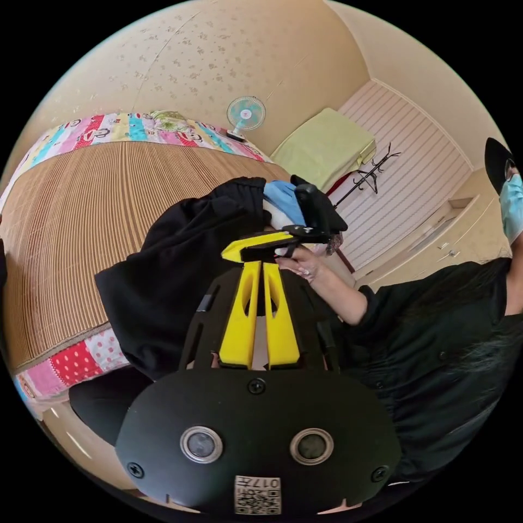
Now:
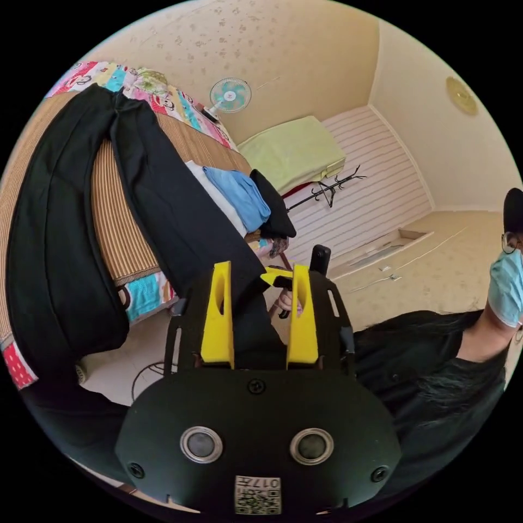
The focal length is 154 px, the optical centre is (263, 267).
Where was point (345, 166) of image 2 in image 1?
[377, 147]
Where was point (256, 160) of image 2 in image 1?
[292, 166]
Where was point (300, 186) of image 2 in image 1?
[341, 179]
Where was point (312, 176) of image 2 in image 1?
[350, 166]
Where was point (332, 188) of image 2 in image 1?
[372, 173]
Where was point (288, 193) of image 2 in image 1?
[331, 189]
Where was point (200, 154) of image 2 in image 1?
[241, 174]
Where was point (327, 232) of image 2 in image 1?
[380, 220]
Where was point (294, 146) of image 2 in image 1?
[322, 143]
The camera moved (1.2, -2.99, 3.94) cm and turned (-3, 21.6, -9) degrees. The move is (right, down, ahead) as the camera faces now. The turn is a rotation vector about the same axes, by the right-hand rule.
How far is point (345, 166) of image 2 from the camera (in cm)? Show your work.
Match in image 1: (377, 147)
Lens distortion: too large to triangulate
Estimated depth ≈ 212.3 cm
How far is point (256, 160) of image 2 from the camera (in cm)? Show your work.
Match in image 1: (292, 166)
Lens distortion: too large to triangulate
Estimated depth ≈ 205.5 cm
